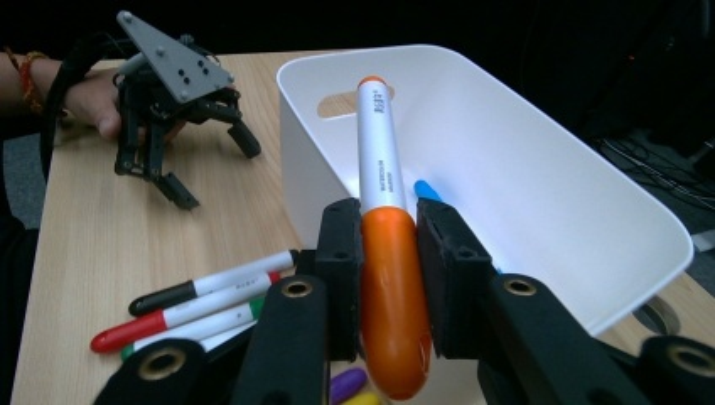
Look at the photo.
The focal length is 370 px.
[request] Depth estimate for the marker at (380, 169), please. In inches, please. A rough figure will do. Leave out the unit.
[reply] 5
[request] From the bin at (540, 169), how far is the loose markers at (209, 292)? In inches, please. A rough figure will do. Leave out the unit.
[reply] 11
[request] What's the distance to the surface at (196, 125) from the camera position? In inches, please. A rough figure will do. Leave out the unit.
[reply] 17
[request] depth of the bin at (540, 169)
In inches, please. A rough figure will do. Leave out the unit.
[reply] 12
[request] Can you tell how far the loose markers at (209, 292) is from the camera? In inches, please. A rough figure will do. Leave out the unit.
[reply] 11
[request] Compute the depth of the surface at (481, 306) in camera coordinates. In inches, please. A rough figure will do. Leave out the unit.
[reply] 3
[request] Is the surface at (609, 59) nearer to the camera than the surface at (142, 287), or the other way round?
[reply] surface at (142, 287)
